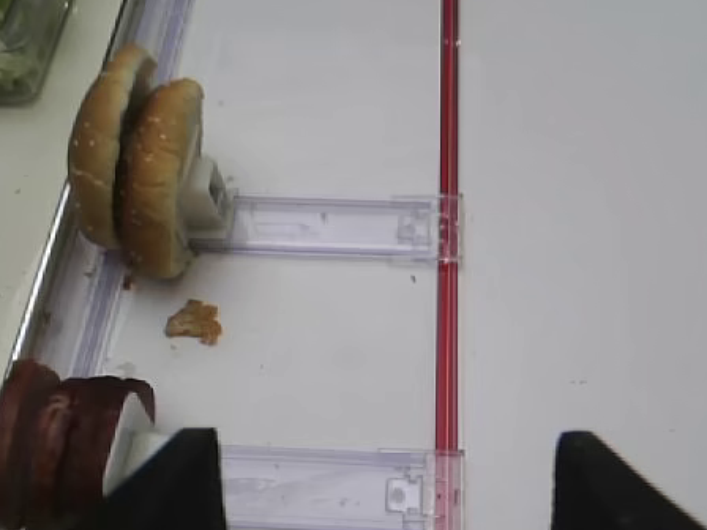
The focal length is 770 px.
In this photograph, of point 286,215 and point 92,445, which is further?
point 286,215

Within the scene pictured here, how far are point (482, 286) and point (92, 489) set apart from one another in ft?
0.63

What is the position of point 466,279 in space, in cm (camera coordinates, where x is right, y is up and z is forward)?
(5.5, -0.7, 36.9)

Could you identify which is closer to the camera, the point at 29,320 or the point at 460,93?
the point at 29,320

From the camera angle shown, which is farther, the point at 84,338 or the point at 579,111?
the point at 579,111

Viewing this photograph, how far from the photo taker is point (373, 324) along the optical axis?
0.36m

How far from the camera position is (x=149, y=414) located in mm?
312

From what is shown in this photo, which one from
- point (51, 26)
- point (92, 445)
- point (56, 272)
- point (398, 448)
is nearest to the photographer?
point (92, 445)

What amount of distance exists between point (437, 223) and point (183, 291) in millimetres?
129

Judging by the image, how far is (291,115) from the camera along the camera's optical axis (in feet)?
1.40

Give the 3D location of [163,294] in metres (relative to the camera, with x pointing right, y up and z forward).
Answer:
(-0.091, -0.014, 0.373)

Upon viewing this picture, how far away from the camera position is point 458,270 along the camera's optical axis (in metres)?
0.37

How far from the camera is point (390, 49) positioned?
17.74 inches

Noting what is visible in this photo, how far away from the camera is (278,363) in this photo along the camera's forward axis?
0.35 metres

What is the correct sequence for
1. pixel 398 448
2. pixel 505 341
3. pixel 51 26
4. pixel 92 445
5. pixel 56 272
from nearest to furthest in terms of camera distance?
pixel 92 445 → pixel 398 448 → pixel 505 341 → pixel 56 272 → pixel 51 26

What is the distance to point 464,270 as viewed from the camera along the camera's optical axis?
0.37 m

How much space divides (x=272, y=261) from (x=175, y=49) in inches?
6.22

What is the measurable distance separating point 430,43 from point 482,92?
48mm

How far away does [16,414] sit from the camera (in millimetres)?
274

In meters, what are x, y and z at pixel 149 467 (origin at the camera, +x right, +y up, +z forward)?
(-0.027, -0.027, 0.102)

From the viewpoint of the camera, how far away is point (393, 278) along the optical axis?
372mm

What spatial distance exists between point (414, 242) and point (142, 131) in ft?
0.45

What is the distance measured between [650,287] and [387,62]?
195mm
